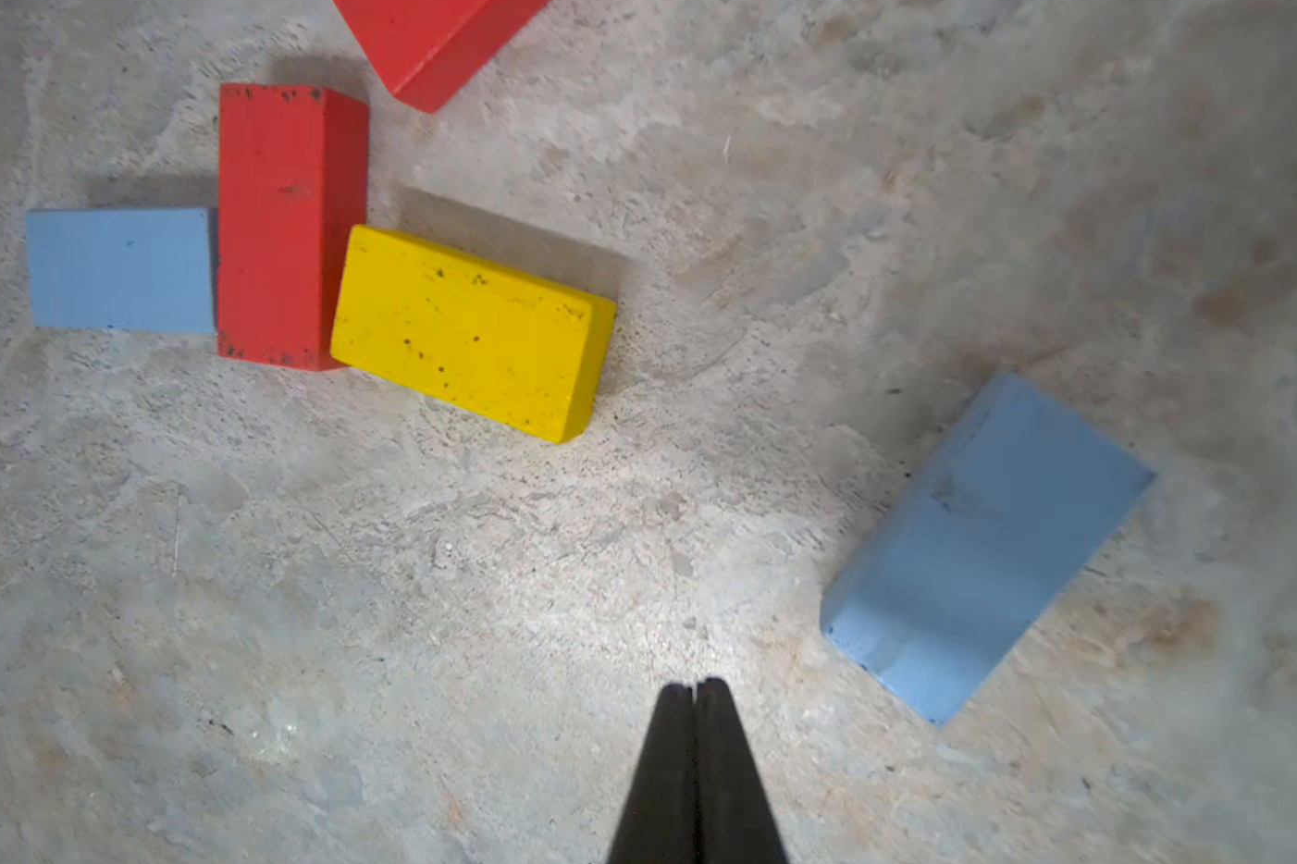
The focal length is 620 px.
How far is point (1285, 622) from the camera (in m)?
0.119
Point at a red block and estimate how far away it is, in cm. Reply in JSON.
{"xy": [277, 225], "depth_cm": 14.8}
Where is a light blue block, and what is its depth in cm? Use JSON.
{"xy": [118, 269], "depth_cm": 16.1}
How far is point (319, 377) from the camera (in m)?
0.167
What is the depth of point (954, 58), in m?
0.123
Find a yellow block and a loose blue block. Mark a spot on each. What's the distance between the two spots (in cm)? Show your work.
Yellow block: pixel (470, 331), depth ≈ 13.8 cm
Loose blue block: pixel (983, 542), depth ≈ 11.7 cm
Gap in the image plane ≈ 11.0 cm
Depth gap = 13.8 − 11.7 = 2.1 cm
Straight-line distance = √(gap in the image plane² + depth gap²) = √(11.0² + 2.1²) = 11.2 cm
